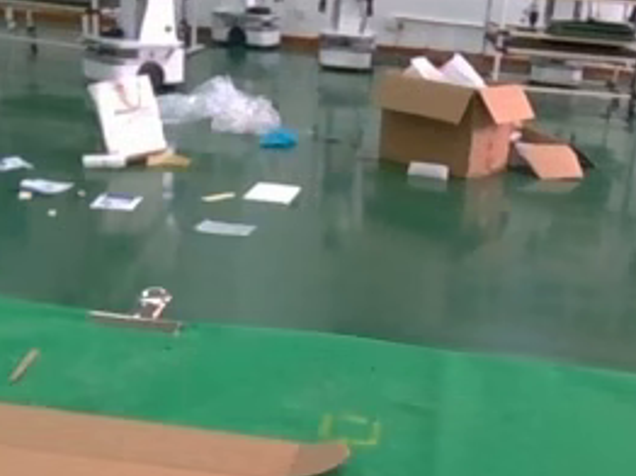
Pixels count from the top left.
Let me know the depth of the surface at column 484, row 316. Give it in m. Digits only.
2.86

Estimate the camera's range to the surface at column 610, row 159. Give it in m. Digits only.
4.70

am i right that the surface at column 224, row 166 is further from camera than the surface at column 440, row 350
yep

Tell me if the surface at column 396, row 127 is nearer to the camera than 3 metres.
nope

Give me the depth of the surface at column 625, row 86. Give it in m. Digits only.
5.95

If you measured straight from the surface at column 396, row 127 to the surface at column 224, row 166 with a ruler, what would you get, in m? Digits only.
0.80

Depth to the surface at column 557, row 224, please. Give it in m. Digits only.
3.73

